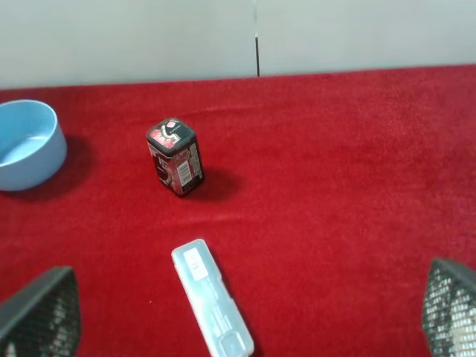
[INFO] depth reading for the small tin located at 172,141: 46 cm.
[INFO] the small tin located at 172,141 width estimate: 5 cm.
[INFO] the small tin located at 172,141 measured length: 8 cm.
